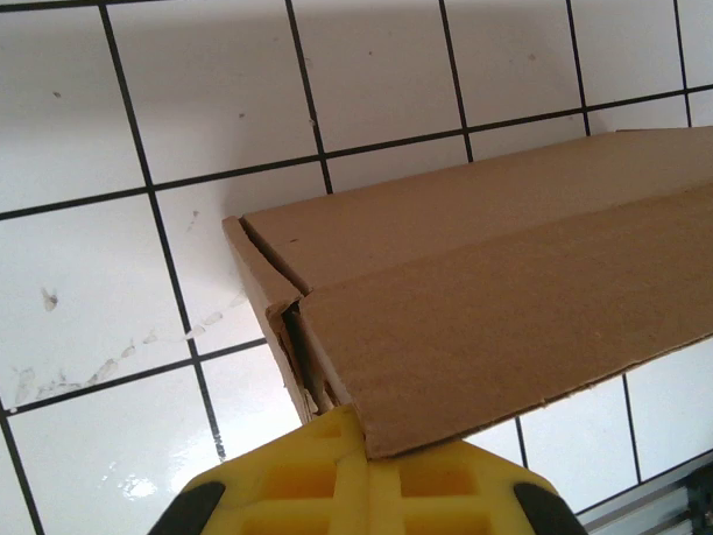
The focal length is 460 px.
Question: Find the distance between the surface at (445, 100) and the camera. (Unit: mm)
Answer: 300 mm.

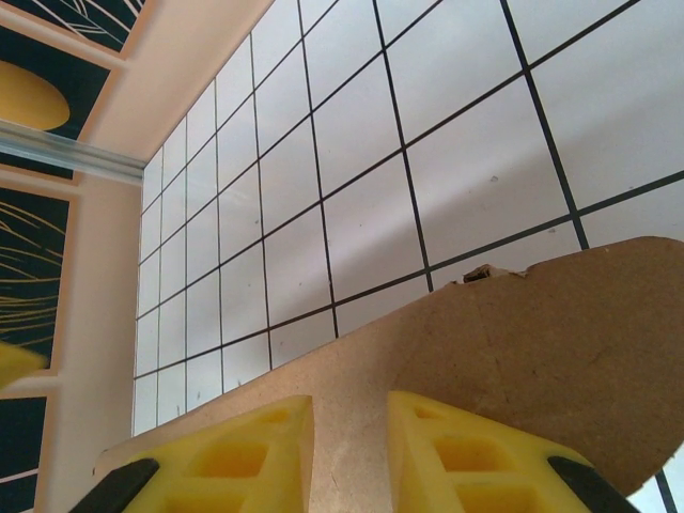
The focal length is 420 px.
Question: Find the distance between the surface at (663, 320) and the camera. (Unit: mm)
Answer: 73 mm.

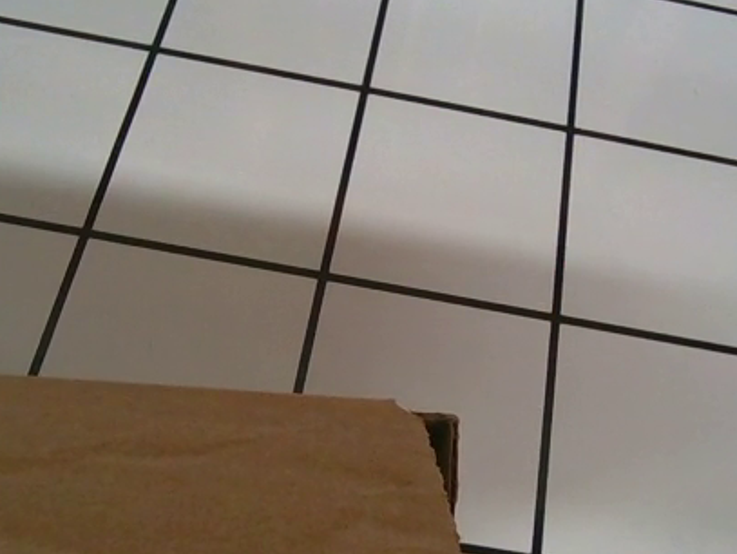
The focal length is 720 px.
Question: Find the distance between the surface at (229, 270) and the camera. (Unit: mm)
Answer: 302 mm.

